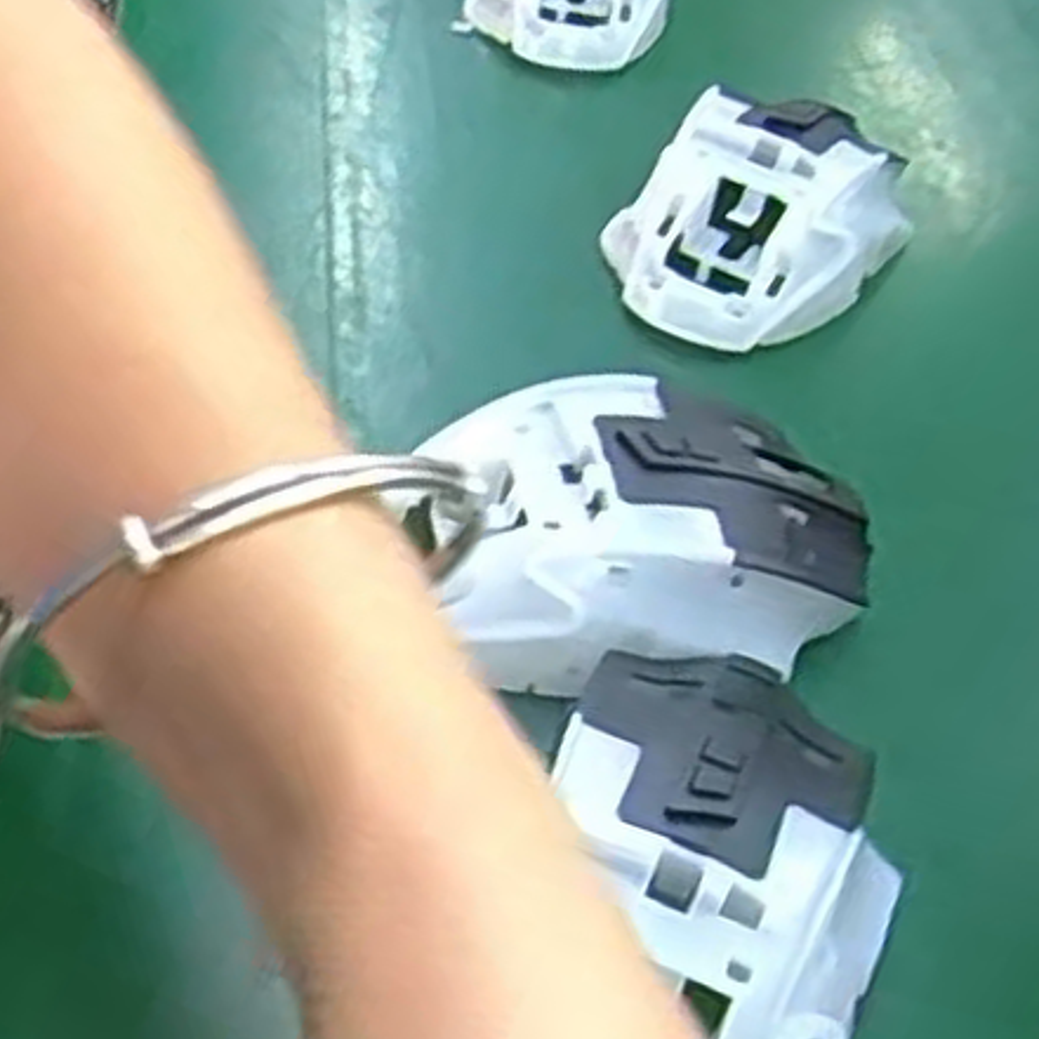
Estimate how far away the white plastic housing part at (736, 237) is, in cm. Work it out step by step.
Edge pixels: (842, 111), (677, 340)
Actual size ≈ 8.1 cm
Size in the image = sqrt((842 - 677)^2 + (340 - 111)^2) = 282 px
Focal length ≈ 1530 px
Distance = focal length * actual size / size in the image = 1530 * 8.1 / 282 = 43.9 cm
